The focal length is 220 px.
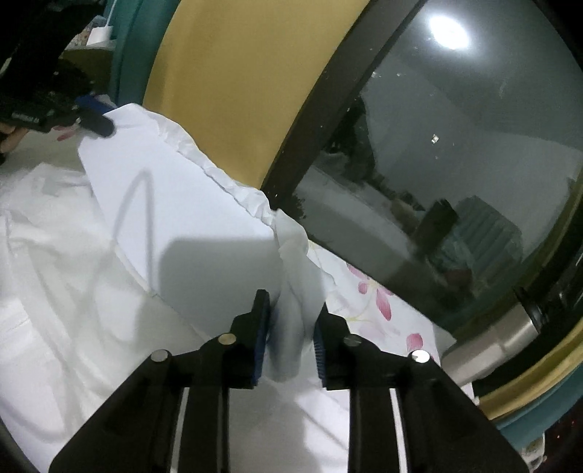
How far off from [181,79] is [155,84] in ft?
0.249

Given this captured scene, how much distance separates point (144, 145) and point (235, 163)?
0.153 meters

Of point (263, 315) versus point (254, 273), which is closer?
point (263, 315)

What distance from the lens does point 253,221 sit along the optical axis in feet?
0.492

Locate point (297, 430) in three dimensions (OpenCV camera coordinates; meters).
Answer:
(0.006, 0.130, 0.111)

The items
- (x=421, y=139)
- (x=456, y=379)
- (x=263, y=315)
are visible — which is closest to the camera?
(x=263, y=315)

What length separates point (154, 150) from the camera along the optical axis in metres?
0.150

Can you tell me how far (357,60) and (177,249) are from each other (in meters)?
0.323

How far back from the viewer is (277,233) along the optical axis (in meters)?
0.146

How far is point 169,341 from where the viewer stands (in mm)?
117

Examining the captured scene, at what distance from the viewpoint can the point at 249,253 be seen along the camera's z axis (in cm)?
14.0

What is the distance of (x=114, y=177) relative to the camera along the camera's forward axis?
13.7 cm

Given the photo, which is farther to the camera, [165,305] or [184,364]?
[165,305]

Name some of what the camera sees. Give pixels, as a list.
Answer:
- dark window [456, 146]
- garment [73, 255]

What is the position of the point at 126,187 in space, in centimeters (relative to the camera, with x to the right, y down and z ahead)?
(-13.0, -4.2, 14.1)

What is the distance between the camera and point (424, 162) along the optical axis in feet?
1.300

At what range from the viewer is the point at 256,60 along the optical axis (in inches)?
8.12

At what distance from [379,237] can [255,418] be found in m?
0.462
